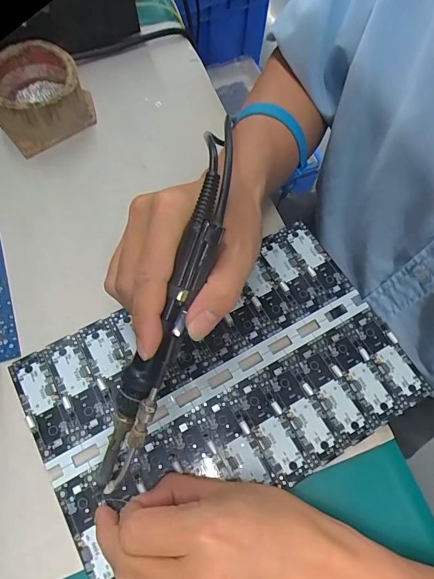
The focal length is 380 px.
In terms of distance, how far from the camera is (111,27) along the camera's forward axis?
1.292 ft

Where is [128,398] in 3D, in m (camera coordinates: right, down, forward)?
(-0.054, 0.066, 0.228)

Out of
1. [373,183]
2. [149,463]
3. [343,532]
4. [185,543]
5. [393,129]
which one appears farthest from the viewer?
[373,183]

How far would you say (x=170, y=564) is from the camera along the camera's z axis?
0.19m

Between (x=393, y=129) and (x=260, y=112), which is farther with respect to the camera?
(x=260, y=112)

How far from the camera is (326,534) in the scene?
21.5 cm

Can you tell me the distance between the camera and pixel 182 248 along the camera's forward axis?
0.22m

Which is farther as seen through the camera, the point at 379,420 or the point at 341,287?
the point at 341,287

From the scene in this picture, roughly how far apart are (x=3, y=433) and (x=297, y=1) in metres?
0.42

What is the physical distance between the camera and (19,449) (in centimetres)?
26.1

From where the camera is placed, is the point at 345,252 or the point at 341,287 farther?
the point at 345,252

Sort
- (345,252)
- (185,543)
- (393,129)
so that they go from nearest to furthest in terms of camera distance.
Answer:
1. (185,543)
2. (393,129)
3. (345,252)

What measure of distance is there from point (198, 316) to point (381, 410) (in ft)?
0.56

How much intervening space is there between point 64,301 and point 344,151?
0.28 meters

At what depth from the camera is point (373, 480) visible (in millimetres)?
274

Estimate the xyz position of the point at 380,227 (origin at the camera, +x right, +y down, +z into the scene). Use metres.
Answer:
(0.142, -0.053, 0.340)

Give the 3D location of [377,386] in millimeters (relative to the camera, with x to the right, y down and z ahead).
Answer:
(123, 75, 296)

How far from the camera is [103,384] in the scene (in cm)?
28.2

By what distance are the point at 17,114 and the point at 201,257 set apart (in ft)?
0.82

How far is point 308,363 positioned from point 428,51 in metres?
0.22

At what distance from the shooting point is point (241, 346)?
303 millimetres

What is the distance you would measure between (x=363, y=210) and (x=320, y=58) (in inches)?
5.28

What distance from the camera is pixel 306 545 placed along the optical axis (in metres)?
0.21
